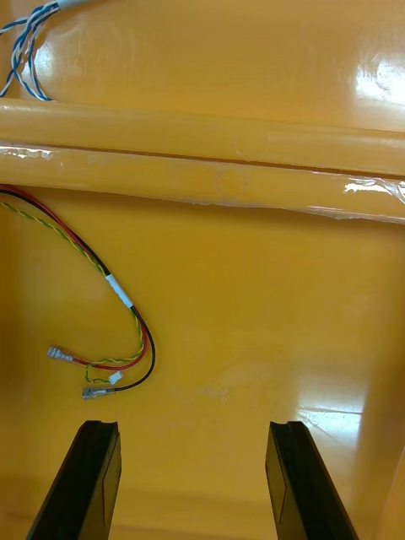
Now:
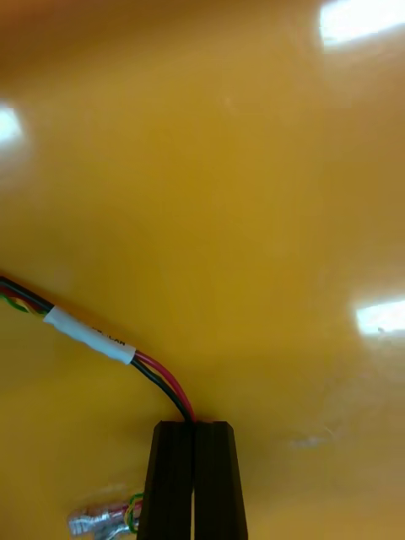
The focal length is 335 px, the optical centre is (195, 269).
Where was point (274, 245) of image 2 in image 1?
[223, 297]
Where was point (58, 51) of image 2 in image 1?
[174, 208]
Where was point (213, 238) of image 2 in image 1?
[201, 286]
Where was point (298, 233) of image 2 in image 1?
[233, 296]
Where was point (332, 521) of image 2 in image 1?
[206, 445]
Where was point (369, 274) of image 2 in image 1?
[255, 322]
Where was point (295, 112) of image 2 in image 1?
[245, 255]
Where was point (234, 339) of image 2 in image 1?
[194, 330]
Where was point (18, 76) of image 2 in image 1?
[158, 209]
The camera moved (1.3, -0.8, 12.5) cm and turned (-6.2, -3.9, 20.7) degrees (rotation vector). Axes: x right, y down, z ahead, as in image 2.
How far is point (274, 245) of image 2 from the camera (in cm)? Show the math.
Match in image 1: (223, 297)
Lens distortion: small
Corrected for the turn = (223, 297) rotated by (6.2, 3.9, -20.7) degrees = (247, 246)
Disparity in x = 247 - 274 = -27 px
Pixels from centre = 247 - 195 = 52 px
Depth = (focal length * move right - pixels from centre * move ahead) / disparity = (335 * 1.3 - 52 * 12.5) / (-27) = (435.5 - 650) / (-27) = -214.5 / (-27) = 7.9 cm
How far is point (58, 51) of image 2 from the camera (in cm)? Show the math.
Match in image 1: (174, 208)
Lens distortion: small
Corrected for the turn = (174, 208) rotated by (6.2, 3.9, -20.7) degrees = (169, 178)
Disparity in y = 178 - 51 = 127 px
Pixels from centre = 178 - 269 = -91 px
Depth = (focal length * move down - pixels from centre * move ahead) / disparity = (335 * (-0.8) - (-91) * 12.5) / 127 = (-268 - (-1137.5)) / 127 = 869.5 / 127 = 6.8 cm
